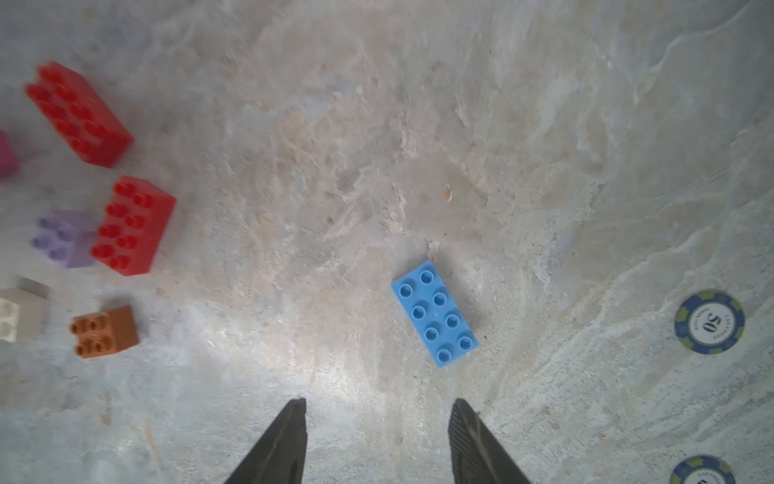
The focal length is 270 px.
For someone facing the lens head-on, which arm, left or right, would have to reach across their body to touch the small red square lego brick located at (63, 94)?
left
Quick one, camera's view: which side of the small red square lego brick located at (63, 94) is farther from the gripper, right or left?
left
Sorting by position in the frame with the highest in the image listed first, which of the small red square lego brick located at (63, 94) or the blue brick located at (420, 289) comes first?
the small red square lego brick
